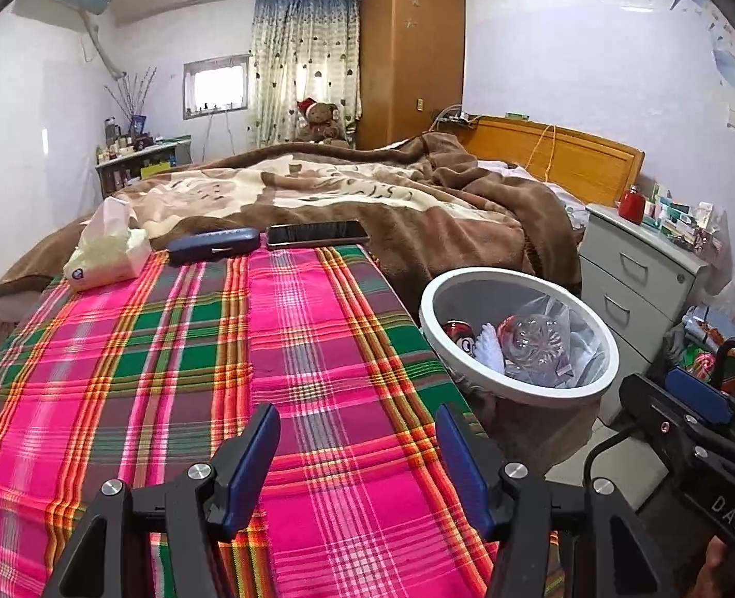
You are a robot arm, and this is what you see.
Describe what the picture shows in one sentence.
A two-jawed gripper is held over a table with a colourful cloth, with a tissue pack, a dark blue case and a phone at its far edge, a white-rimmed trash bin beside it, and a bed with a brown blanket behind.
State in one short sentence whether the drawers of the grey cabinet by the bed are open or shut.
The drawers are shut.
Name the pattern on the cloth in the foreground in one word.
Plaid
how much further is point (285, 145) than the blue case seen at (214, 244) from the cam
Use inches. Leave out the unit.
42.0
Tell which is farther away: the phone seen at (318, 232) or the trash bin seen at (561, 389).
phone
